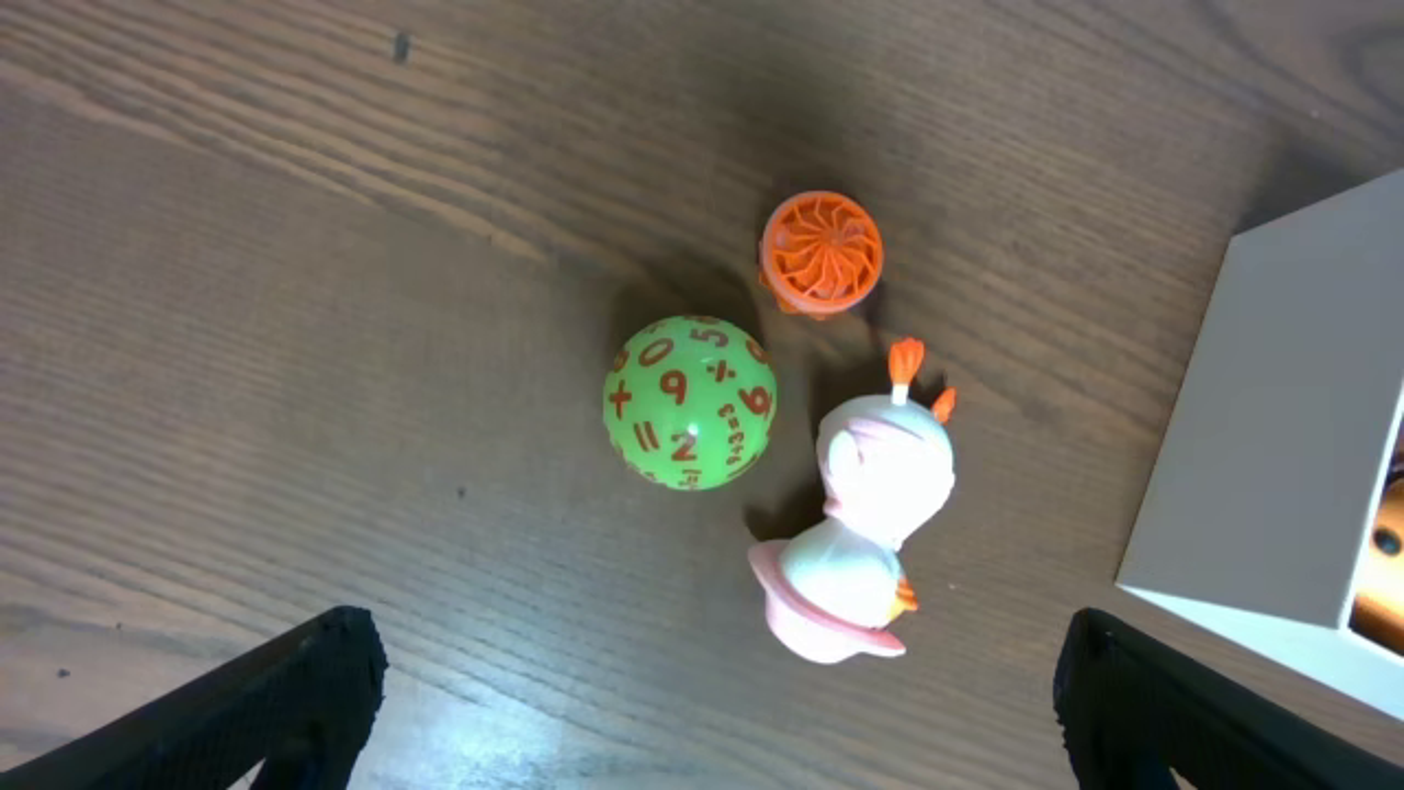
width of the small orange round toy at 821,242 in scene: 5.2cm
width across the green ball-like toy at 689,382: 6.1cm
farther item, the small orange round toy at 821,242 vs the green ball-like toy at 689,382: the small orange round toy
